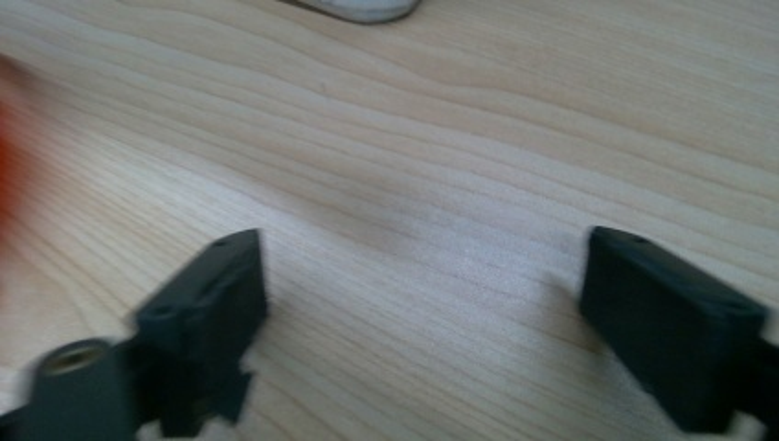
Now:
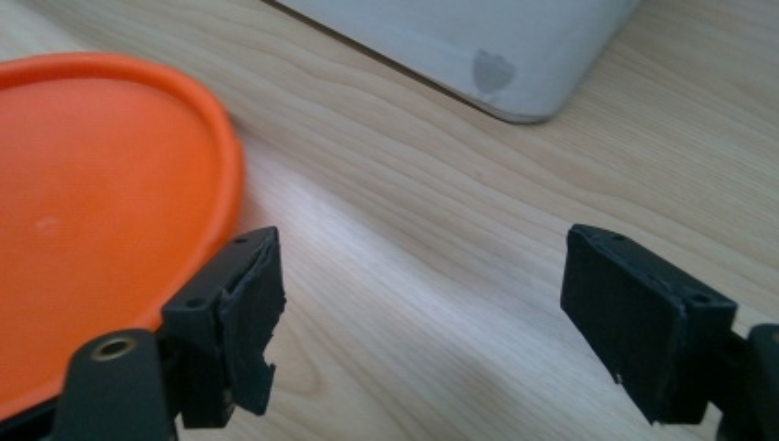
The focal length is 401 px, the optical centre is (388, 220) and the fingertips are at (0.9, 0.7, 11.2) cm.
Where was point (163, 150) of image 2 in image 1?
out of view
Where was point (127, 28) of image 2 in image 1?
out of view
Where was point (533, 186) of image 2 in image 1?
[390, 90]
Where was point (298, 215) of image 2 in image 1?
[94, 166]
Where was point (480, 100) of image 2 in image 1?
[321, 0]
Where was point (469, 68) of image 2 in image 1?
out of view
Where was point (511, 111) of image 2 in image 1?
[360, 7]
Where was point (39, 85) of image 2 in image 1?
out of view
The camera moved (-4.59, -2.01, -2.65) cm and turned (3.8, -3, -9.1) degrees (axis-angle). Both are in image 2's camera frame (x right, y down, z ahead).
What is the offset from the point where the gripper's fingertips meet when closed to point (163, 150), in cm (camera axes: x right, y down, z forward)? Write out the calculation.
Match in image 1: out of view, so can't triangulate
Depth by eye ≈ 15.7 cm
Right of the camera = (x - centre x) * depth / focal length = (163 - 388) * 15.7 / 401 = -8.8 cm
Down from the camera = (y - centre y) * depth / focal length = (150 - 220) * 15.7 / 401 = -2.7 cm
Offset = (right, down, depth) - fingertips = (-8.8, -2.7, 15.7) - (0.9, 0.7, 11.2) = (-9.7, -3.4, 4.5) cm
If I closed now, would that point be between the fingertips? no
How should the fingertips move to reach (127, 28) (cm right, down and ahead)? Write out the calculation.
Match in image 1: out of view, so can't triangulate
Depth by eye ≈ 21.2 cm
Right of the camera ≈ -14.0 cm
Down from the camera ≈ -10.3 cm
Offset = (right, down, depth) - fingertips = (-14.0, -10.3, 21.2) - (0.9, 0.7, 11.2) = (-14.9, -11.0, 10.0) cm
If I closed now, would that point be between the fingertips? no
